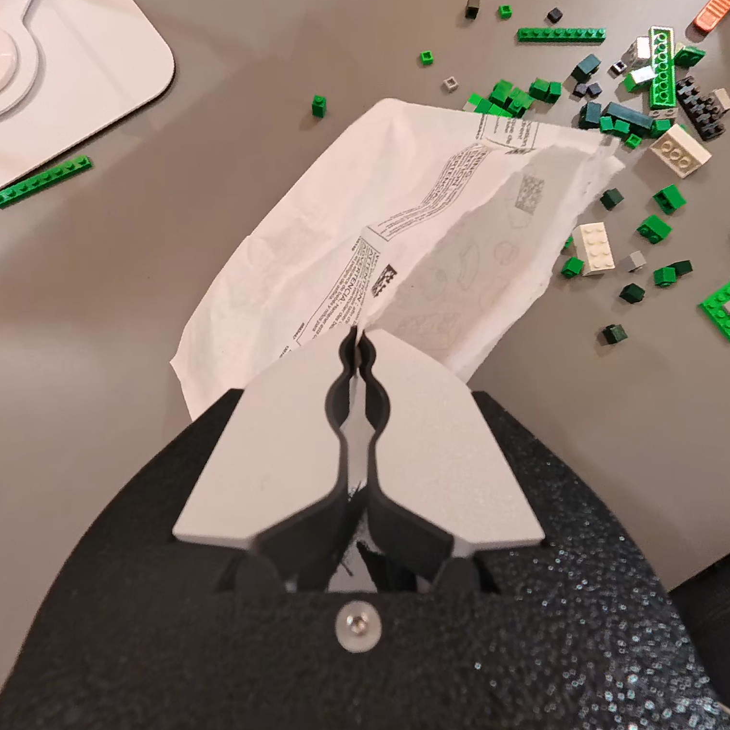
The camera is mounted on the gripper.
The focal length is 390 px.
Input: Estimate how far from the lens the surface at x=171, y=114 is. I need it in metres. Digits only.
Output: 0.258
Input: Who's closer to the camera, the surface at x=567, y=541 or the surface at x=636, y=422?
Output: surface at x=567, y=541
Input: Is the surface at x=351, y=587 further away from the camera than the surface at x=415, y=42?
Output: no
